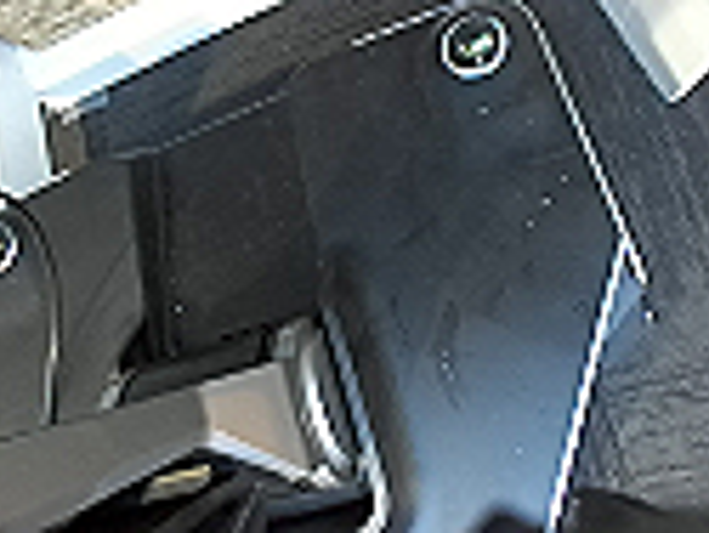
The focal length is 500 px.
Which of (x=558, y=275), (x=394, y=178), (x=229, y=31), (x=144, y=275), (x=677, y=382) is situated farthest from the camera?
(x=229, y=31)

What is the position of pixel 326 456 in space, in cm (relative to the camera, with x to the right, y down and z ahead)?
(-1.9, 12.9, 33.4)

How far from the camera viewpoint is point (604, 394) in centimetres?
60.7

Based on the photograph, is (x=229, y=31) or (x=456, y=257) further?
(x=229, y=31)

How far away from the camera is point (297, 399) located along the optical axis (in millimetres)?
328

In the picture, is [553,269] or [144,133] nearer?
[553,269]

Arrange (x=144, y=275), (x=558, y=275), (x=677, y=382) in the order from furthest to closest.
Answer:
(x=677, y=382) → (x=144, y=275) → (x=558, y=275)

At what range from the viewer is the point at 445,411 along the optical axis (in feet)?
1.261

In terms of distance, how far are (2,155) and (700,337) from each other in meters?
0.954

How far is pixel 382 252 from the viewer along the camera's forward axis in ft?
1.380

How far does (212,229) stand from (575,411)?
1.220 ft

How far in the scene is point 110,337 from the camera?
1.590 feet

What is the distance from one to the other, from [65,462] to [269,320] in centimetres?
29.3

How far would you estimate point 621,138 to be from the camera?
0.634 m

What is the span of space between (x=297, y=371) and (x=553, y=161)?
0.256 m

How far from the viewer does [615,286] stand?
36.7cm

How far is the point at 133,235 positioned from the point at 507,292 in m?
0.367

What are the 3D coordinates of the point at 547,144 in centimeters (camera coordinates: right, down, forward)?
(15.3, -9.7, 39.8)

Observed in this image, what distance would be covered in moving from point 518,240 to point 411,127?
13.5 cm

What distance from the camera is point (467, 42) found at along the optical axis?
41.3cm

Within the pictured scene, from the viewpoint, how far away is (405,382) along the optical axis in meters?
0.395

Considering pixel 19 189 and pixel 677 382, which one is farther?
pixel 19 189

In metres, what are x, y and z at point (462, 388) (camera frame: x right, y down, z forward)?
(0.083, 0.094, 0.384)
